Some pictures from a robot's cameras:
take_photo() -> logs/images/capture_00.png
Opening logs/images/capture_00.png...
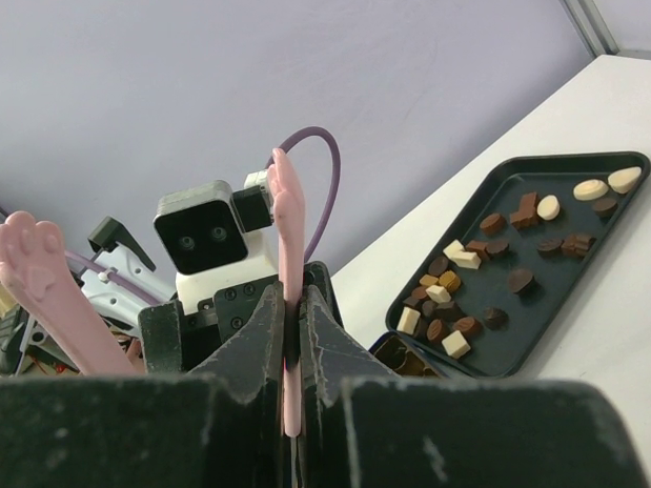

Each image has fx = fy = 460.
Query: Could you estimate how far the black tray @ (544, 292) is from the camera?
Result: Approx. 21.9 inches
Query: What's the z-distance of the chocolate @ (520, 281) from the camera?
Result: Approx. 22.3 inches
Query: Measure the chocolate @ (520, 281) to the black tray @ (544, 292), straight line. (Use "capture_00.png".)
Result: Approx. 1.1 inches
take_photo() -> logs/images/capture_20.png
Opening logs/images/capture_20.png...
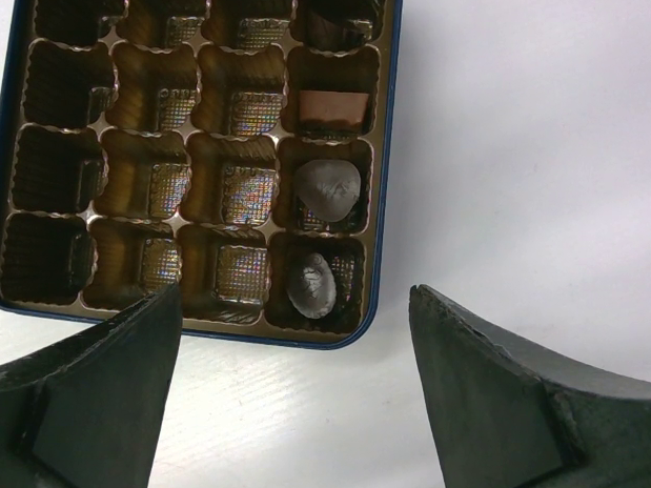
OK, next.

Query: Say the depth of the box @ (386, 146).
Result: Approx. 7.6 inches
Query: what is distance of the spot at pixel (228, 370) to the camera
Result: Approx. 9.6 inches
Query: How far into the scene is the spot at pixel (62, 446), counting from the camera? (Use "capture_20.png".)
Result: Approx. 2.8 inches
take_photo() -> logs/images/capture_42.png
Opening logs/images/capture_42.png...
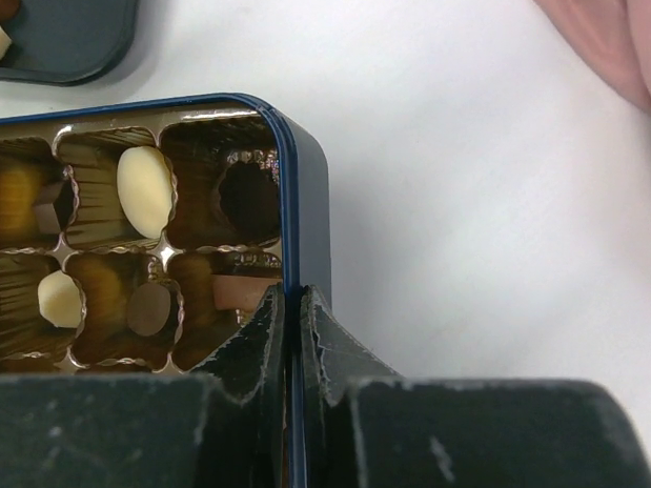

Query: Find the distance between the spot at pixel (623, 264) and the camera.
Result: Approx. 10.2 inches
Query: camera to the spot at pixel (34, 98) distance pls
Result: Approx. 10.4 inches
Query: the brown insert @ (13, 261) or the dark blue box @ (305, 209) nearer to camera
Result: The dark blue box
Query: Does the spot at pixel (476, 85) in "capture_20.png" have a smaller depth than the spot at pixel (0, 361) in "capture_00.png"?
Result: Yep
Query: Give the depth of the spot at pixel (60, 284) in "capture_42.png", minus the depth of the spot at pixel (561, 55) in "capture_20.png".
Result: -2.4 inches
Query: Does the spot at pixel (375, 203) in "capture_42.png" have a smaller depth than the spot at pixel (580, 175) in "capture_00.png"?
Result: Yep
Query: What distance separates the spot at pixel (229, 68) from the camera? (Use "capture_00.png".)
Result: Approx. 29.9 inches
